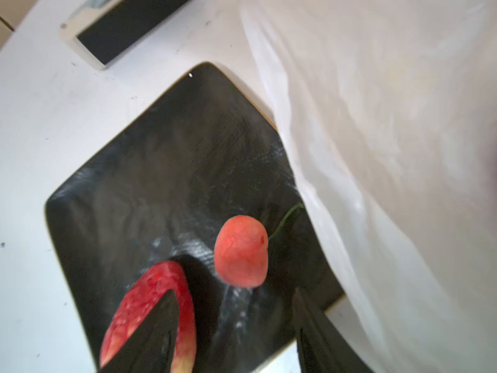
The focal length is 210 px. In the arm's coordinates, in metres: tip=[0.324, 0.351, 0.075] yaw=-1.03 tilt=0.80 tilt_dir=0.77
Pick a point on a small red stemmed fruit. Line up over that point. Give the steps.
Small red stemmed fruit: pixel (241, 252)
Where the gripper would land: (243, 290)
Gap right in the picture ≈ 0.000 m
Gap up in the picture ≈ 0.020 m
Picture right, in the arm's axes = (cos(yaw), sin(yaw)) = (cos(-1.03), sin(-1.03)) = (0.515, -0.857)
Picture up, in the arm's axes = (-sin(yaw), cos(yaw)) = (0.857, 0.515)
Move = gap right × picture right + gap up × picture up = 0.000 × (0.515, -0.857) + 0.020 × (0.857, 0.515) = (0.017, 0.010) m
Goal = tip + move = (0.324, 0.351) + (0.017, 0.010) = (0.341, 0.361) m
Distance to move = √(0.017² + 0.010²) = 0.01972 m
Lined up before moving (within 0.02 m)? 0.01972 < 0.02, so yes
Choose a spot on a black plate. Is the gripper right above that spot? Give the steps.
Black plate: pixel (156, 177)
Where the gripper would land: (243, 290)
Gap right in the picture ≈ -0.081 m
Gap up in the picture ≈ 0.078 m
Picture right, in the arm's axes = (cos(yaw), sin(yaw)) = (cos(-1.03), sin(-1.03)) = (0.515, -0.857)
Picture up, in the arm's axes = (-sin(yaw), cos(yaw)) = (0.857, 0.515)
Move = gap right × picture right + gap up × picture up = -0.081 × (0.515, -0.857) + 0.078 × (0.857, 0.515) = (0.025, 0.110) m
Goal = tip + move = (0.324, 0.351) + (0.025, 0.110) = (0.349, 0.461) m
Distance to move = √(0.025² + 0.110²) = 0.113 m
Lined up (within 0.02 m)? 0.113 ≥ 0.02, so no
